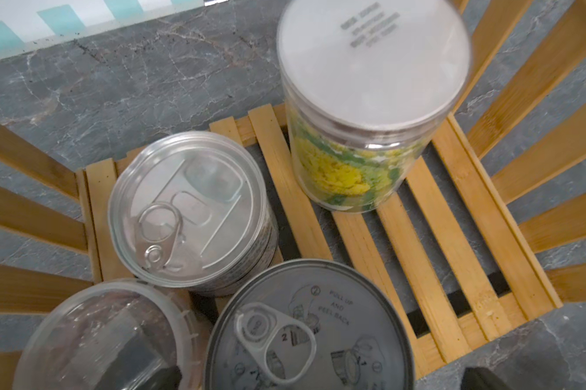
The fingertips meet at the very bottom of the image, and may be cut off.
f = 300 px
Moving straight along its axis, the tool tip reaches the level of the shelf jar at (370,70) after 7.4 cm.
Moving straight along its axis, the tool tip reaches the level of the shelf cup at (96,367) after 2.0 cm.
Moving straight along its axis, the tool tip reaches the level of the back can at (187,207) after 7.0 cm.
The left-right offset of the shelf cup at (96,367) with respect to the end effector is 9.1 cm to the left.
